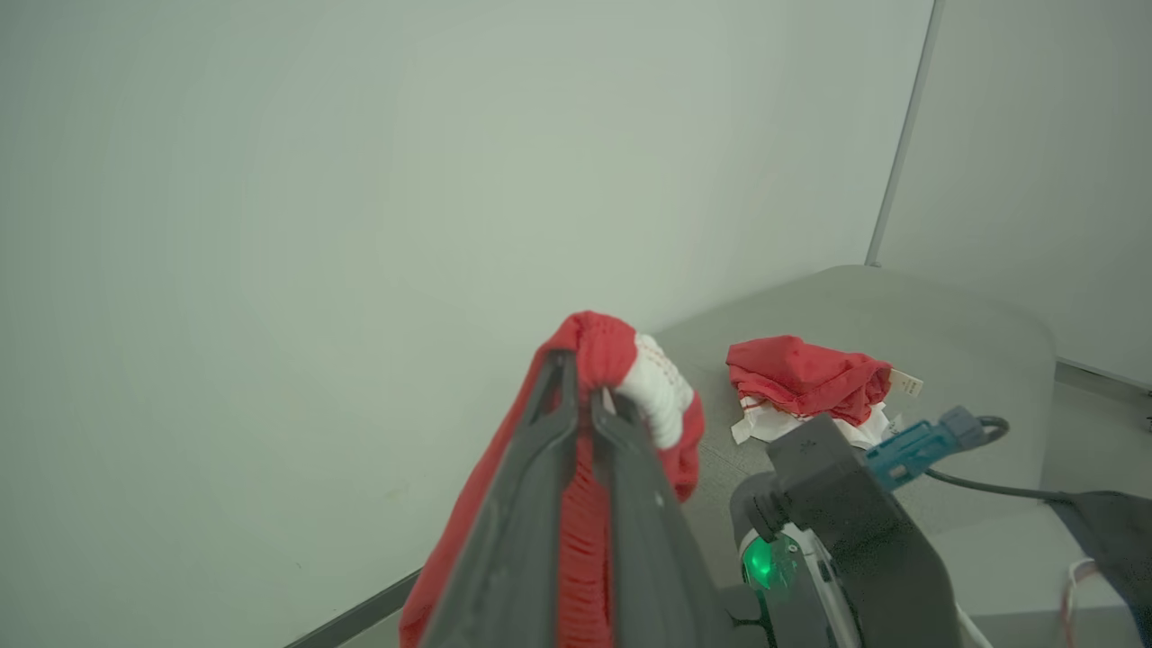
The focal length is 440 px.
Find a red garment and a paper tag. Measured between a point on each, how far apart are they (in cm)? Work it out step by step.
Red garment: pixel (814, 379), depth ~ 45.4 cm
Paper tag: pixel (902, 376), depth ~ 44.0 cm
Offset in the image plane ~ 8.6 cm
Depth offset = 45.4 - 44.0 = 1.4 cm
Distance = sqrt(offset in the image plane**2 + depth offset**2) = sqrt(8.6**2 + 1.4**2) = 8.7 cm
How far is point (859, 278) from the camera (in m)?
1.073
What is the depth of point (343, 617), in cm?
58.0
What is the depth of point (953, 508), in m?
0.408
